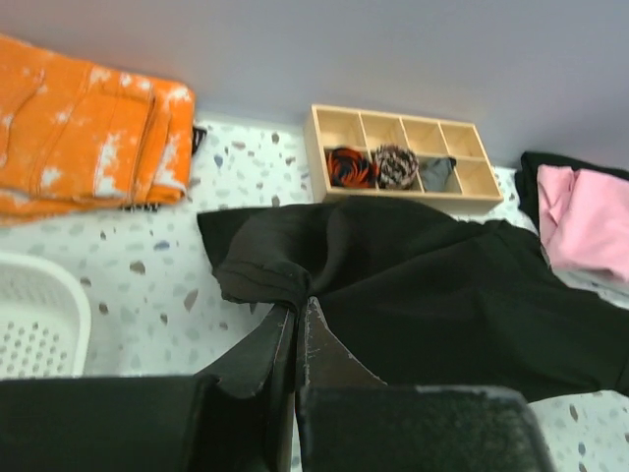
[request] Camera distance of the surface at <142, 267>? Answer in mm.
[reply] 456 mm
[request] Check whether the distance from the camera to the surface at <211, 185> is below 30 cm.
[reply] Nope
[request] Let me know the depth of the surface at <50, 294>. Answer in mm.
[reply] 374 mm
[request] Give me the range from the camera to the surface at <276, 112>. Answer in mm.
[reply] 619 mm
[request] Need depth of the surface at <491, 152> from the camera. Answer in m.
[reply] 0.756 m
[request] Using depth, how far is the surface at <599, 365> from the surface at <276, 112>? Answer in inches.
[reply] 20.8 in
